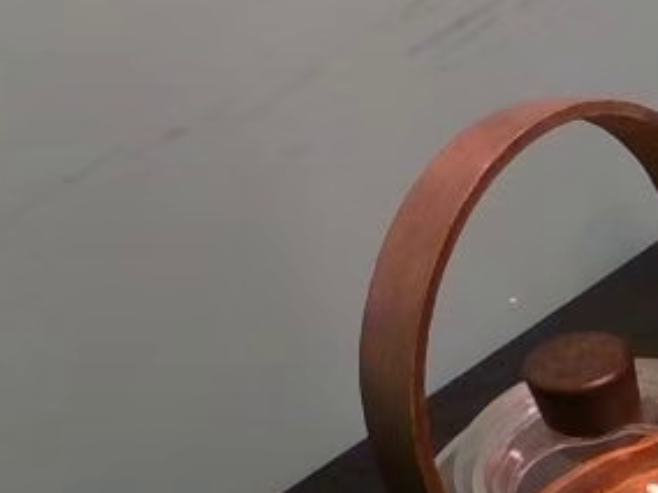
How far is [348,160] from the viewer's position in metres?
0.44

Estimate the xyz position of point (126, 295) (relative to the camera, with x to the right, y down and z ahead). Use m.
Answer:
(-0.092, 0.022, 0.417)

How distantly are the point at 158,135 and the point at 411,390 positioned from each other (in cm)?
23.1

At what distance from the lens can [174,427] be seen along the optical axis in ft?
1.45

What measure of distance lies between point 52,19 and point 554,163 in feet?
0.86

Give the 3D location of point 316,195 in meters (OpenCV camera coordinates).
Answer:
(-0.007, -0.025, 0.441)

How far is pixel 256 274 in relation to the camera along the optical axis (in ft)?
1.44

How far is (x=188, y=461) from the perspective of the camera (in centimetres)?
45.0

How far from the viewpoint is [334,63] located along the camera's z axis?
43.0 centimetres

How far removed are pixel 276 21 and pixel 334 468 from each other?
0.22 m

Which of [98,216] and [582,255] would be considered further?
[582,255]

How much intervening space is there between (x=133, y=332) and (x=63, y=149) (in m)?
0.09

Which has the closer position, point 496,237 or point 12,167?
point 12,167

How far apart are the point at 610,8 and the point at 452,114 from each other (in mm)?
107

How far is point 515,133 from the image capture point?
0.22 meters

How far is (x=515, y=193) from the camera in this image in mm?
480

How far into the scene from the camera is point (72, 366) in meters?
0.41

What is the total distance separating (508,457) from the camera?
9.99 inches

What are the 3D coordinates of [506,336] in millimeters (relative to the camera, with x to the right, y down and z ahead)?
(91, 46, 500)

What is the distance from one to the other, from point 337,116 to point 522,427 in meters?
0.21
